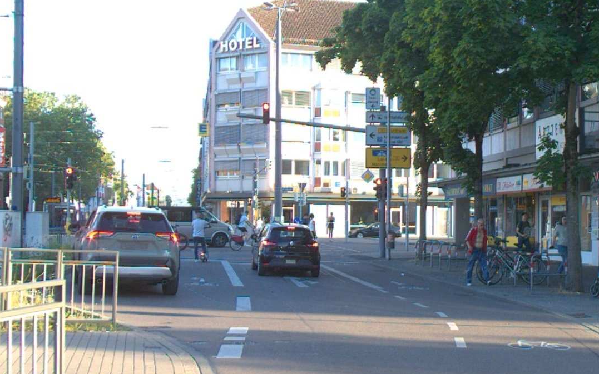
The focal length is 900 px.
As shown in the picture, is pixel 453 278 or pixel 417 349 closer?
pixel 417 349

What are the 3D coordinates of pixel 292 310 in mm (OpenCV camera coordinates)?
(-112, 1981, 15078)

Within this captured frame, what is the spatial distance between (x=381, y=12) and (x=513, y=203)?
43.8 ft

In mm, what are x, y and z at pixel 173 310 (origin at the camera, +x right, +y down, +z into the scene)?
(-2055, 1925, 14928)

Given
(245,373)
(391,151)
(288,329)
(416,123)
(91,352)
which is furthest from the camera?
(391,151)

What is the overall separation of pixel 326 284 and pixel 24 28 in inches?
361

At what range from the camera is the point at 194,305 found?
1601 cm

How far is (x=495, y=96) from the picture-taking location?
21.4m

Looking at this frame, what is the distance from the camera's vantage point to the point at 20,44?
21.8 meters

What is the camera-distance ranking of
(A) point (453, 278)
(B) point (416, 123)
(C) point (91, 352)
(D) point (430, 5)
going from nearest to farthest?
(C) point (91, 352) → (D) point (430, 5) → (A) point (453, 278) → (B) point (416, 123)

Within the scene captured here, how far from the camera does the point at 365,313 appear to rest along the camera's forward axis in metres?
14.8

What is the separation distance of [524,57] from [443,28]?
1932 millimetres

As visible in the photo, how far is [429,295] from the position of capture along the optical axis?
19178 mm

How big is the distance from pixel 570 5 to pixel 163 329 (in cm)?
1253

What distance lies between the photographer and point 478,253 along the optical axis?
2158cm

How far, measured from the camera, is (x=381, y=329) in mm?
12212

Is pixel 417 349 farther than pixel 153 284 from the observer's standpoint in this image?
No

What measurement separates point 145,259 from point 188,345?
694 cm

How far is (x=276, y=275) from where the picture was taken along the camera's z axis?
24.9 metres

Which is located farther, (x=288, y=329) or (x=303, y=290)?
(x=303, y=290)

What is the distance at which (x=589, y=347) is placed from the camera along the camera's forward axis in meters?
10.5

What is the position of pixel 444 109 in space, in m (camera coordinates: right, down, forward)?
(4.19, -2.14, 25.73)

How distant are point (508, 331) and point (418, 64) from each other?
1224 cm
